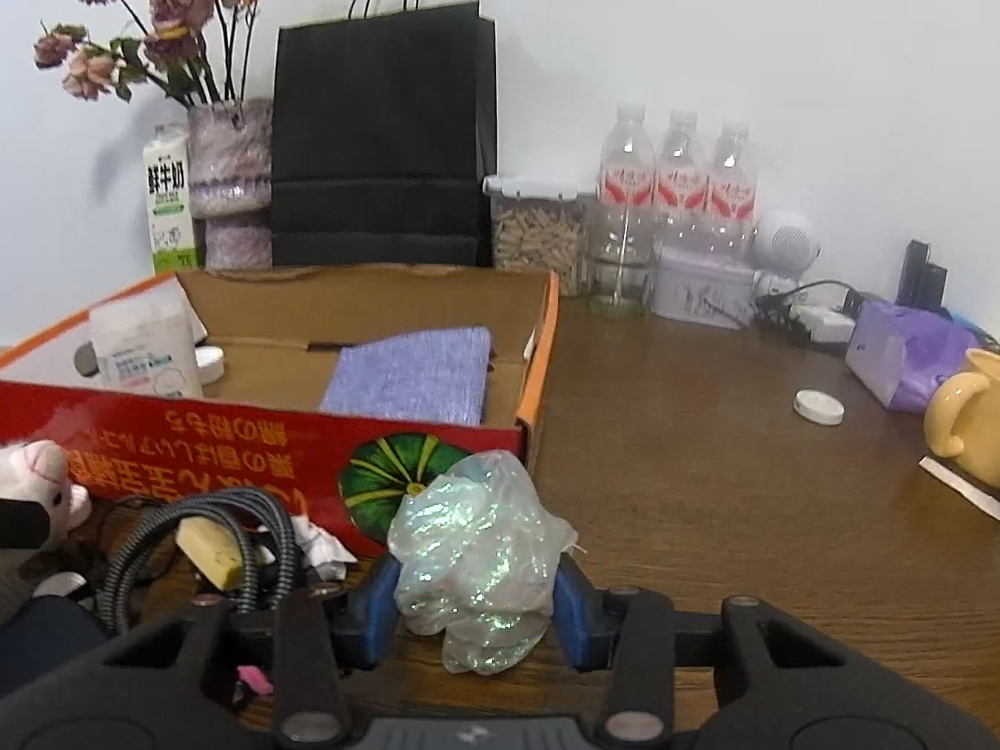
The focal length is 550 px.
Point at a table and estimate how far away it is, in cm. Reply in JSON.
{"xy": [734, 493], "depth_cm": 27.1}
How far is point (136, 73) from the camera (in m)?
0.482
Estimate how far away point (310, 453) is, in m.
0.197
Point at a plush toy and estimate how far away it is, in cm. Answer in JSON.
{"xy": [31, 478], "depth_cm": 16.4}
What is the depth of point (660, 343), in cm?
46.8
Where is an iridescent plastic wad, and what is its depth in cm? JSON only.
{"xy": [475, 552], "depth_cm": 12.6}
